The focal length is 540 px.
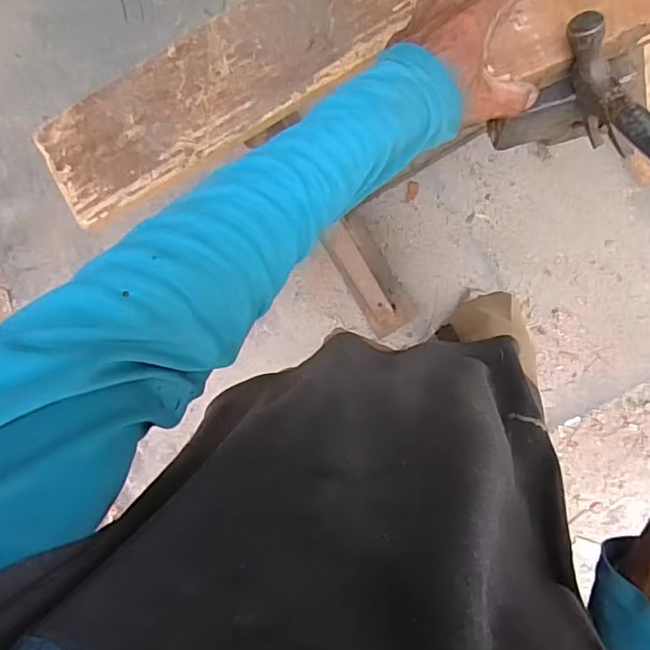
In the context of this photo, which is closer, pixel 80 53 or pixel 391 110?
pixel 391 110

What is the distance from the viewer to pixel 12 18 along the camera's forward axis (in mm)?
1418

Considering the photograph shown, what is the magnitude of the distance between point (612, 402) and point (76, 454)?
1.260 metres

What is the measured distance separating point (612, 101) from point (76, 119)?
553mm

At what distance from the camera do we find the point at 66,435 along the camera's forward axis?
0.704ft

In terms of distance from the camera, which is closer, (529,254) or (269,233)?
(269,233)

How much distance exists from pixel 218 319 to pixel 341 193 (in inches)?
4.35

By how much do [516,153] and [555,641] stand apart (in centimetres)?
116.9

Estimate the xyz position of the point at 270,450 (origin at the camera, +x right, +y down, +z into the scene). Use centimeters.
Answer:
(-3.0, 7.1, 30.9)

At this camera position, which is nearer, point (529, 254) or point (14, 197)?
point (529, 254)

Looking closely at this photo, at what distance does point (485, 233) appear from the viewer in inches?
48.56

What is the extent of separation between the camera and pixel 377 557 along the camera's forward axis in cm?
20.8

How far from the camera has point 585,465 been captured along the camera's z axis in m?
1.228

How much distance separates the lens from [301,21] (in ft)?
1.895

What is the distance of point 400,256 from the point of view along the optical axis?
4.179 feet

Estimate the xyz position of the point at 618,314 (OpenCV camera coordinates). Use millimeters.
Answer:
(675, -25, 1183)

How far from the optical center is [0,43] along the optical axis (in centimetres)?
140.1

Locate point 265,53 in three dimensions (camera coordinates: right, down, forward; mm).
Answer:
(-64, -297, 585)

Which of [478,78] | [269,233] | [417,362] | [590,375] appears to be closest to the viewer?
[269,233]

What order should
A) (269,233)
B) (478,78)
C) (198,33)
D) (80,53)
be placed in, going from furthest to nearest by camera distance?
(80,53)
(198,33)
(478,78)
(269,233)

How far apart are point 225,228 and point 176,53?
1.325 ft

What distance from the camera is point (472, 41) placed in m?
0.355

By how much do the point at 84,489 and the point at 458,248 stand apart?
113.6 cm
